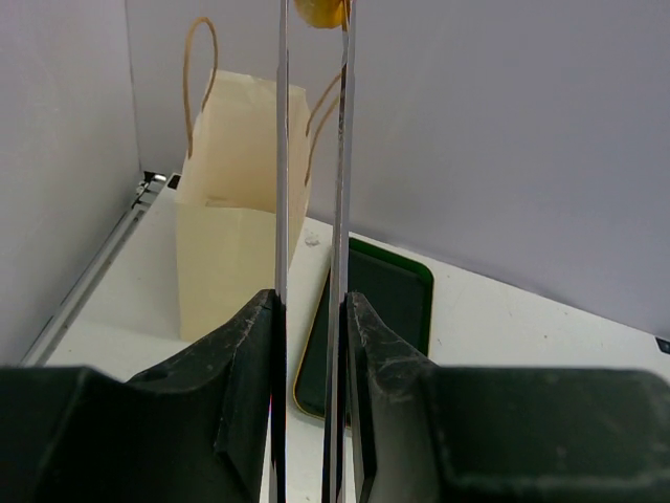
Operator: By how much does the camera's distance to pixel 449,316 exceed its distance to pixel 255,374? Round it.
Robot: 60 cm
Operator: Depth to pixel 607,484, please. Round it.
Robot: 3 cm
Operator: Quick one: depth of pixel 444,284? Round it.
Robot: 73 cm
